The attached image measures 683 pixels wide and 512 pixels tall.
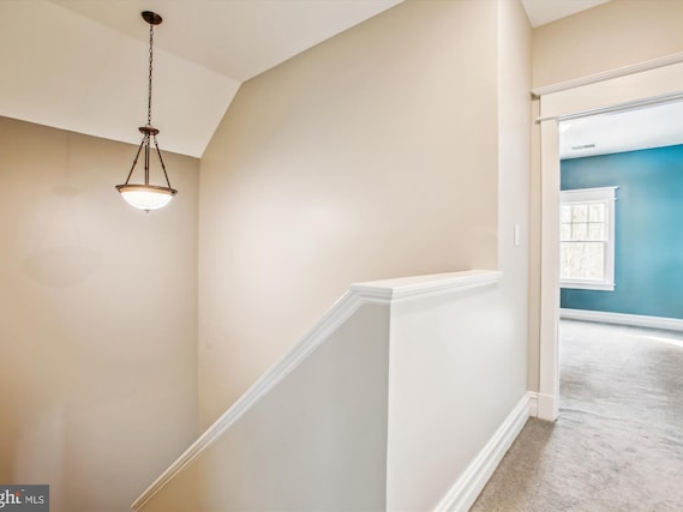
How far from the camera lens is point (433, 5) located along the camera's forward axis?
2.24m

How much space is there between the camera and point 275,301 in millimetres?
3329

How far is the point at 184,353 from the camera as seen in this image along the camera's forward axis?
408 centimetres

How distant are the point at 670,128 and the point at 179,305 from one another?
6.36m

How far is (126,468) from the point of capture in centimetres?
365

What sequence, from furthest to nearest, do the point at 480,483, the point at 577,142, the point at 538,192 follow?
the point at 577,142
the point at 538,192
the point at 480,483

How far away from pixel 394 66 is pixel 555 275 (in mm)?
1794

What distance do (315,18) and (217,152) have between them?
182 cm

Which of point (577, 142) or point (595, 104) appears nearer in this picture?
point (595, 104)

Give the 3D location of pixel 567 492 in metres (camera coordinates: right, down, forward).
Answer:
(1.08, 1.14, 1.70)

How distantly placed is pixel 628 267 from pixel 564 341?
6.57 ft

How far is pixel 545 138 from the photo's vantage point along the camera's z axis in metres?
2.45

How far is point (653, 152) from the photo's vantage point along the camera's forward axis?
5.27 meters

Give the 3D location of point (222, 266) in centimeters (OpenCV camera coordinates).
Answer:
(-126, 12, 388)

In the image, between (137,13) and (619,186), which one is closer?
(137,13)

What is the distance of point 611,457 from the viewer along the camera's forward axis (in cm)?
199

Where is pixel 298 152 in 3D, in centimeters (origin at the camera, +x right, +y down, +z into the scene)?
(-37, -88, 310)

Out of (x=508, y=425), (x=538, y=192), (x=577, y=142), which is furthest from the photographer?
(x=577, y=142)

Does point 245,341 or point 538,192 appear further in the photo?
point 245,341

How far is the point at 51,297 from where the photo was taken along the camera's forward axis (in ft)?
10.5

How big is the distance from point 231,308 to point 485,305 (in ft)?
9.03

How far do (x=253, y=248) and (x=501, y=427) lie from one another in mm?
2537

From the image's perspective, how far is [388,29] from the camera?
2473 mm
